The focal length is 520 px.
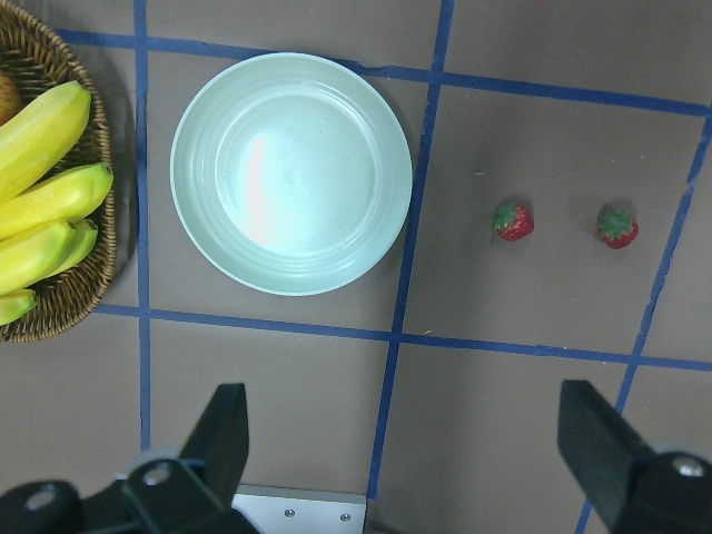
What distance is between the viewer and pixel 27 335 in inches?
17.79

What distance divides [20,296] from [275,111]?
253 millimetres

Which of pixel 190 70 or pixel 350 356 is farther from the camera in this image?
pixel 350 356

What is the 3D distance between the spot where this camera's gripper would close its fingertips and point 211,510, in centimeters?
8.5

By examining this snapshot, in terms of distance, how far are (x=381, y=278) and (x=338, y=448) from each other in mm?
193

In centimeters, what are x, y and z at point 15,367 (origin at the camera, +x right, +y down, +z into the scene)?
(-34.0, 9.9, 50.4)

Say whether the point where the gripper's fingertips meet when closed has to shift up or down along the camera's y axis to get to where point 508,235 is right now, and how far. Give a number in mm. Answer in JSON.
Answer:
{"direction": "up", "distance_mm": 65}

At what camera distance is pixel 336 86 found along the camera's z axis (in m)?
0.41

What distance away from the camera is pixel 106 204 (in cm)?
41.4

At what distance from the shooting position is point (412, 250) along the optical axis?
47.1cm

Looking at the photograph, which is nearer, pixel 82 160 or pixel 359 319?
pixel 82 160

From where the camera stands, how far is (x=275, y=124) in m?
0.43

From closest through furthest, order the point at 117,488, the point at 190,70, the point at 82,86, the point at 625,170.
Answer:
the point at 117,488, the point at 82,86, the point at 190,70, the point at 625,170

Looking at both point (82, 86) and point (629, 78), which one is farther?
point (629, 78)

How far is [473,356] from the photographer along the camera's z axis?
50.8 centimetres

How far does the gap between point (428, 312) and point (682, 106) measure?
277mm

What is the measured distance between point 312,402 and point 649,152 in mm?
385

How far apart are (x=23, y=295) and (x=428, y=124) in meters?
0.36

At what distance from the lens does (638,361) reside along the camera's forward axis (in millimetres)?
512

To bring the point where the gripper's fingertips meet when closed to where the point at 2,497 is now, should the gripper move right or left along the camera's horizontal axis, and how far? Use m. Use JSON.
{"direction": "left", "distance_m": 0.077}

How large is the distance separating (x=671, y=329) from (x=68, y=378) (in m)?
0.59

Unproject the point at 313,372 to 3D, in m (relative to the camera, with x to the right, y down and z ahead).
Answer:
(-0.051, 0.104, 0.511)

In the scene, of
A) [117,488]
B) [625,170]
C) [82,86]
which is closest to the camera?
[117,488]

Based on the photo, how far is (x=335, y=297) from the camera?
1.592ft

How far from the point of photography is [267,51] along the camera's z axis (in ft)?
1.36

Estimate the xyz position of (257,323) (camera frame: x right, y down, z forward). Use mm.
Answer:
(-101, 54, 492)

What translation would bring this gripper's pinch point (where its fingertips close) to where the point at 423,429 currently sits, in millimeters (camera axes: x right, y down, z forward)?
(49, 130, 376)
